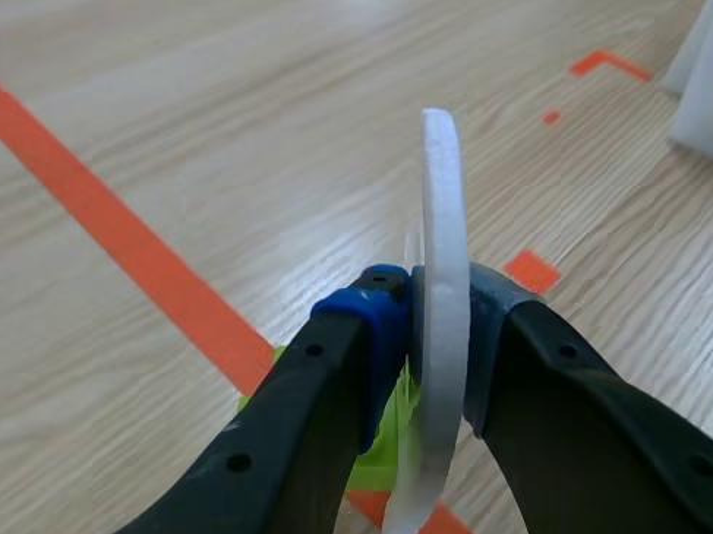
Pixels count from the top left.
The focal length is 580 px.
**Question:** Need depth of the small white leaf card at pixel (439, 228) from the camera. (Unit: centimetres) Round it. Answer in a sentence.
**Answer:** Looking through the camera, the small white leaf card at pixel (439, 228) is about 12 centimetres away.

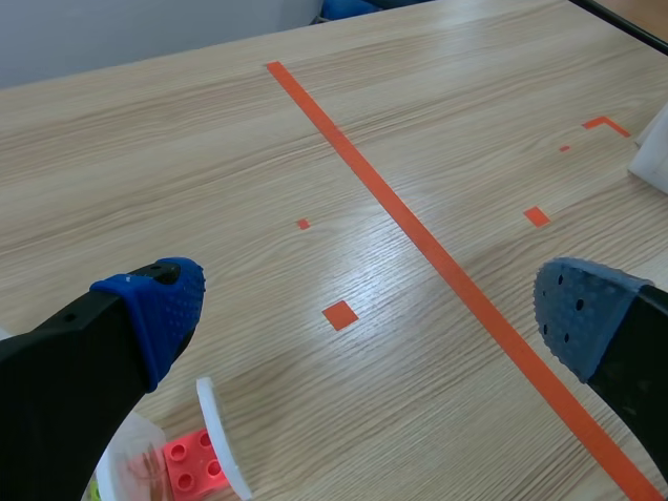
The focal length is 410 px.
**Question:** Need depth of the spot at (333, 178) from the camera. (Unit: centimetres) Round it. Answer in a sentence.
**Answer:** Looking through the camera, the spot at (333, 178) is about 39 centimetres away.

